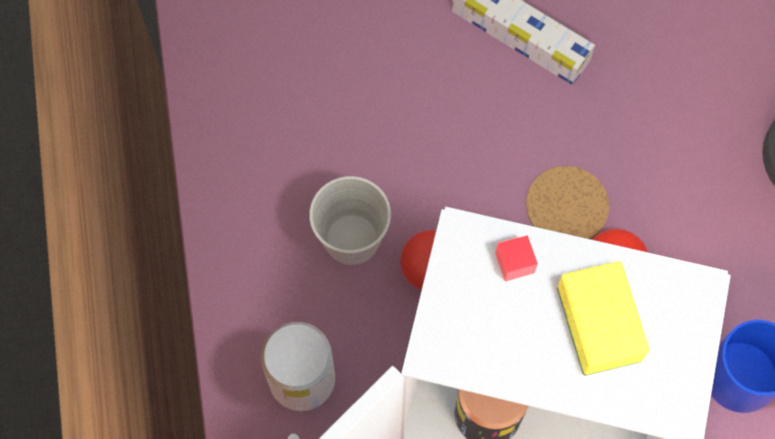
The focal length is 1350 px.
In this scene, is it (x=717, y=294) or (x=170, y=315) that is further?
(x=170, y=315)

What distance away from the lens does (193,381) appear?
7.121 feet

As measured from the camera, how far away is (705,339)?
1.215m

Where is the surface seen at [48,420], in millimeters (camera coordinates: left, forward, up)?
(579, 2314, -343)

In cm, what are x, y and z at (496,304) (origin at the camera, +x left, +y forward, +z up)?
(-9.9, 122.6, -7.7)

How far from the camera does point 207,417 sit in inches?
59.06

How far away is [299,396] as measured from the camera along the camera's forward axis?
1.429 metres

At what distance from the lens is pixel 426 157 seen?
63.22 inches

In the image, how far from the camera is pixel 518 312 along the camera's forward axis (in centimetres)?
122.4

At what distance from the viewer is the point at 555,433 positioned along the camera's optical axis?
1.489 meters

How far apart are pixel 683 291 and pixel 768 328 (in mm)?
273

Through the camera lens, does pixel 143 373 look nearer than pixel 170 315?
Yes

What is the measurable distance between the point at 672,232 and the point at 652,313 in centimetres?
36.9

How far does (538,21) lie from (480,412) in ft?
1.638

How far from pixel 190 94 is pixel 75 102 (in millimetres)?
232

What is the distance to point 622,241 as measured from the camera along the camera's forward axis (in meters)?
1.500

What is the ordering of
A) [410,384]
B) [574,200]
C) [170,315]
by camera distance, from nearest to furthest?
[410,384] < [574,200] < [170,315]
